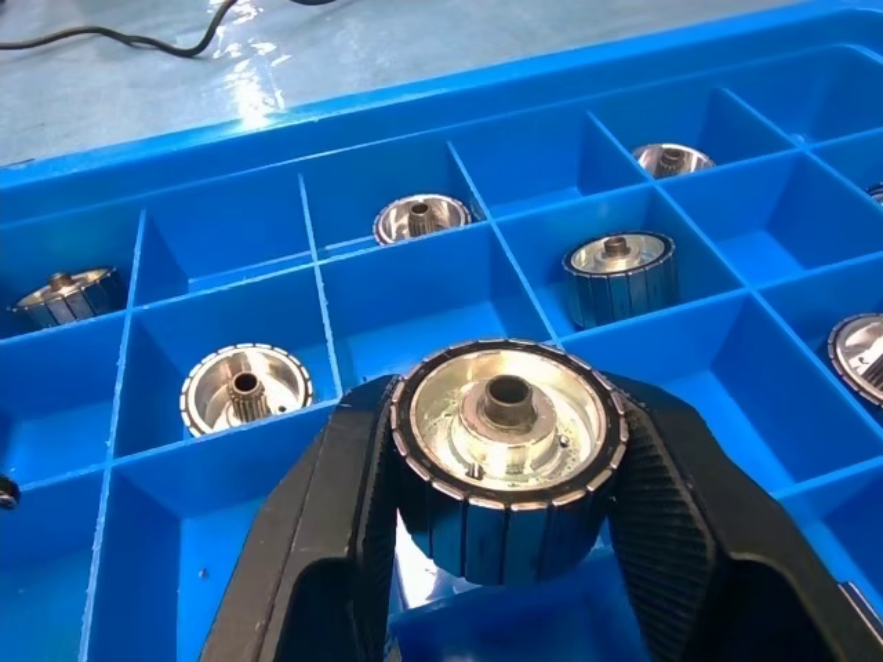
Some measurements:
Question: What's the metal roller at (511, 433)'s width? (Unit: cm) Reply in plain English.
Answer: The metal roller at (511, 433) measures 3.2 cm across.

Question: Which has the larger distance to the camera, the blue tray or the metal roller at (511, 433)? Reply in plain English.
Answer: Seen from the camera, of the blue tray and the metal roller at (511, 433) the further one is the blue tray.

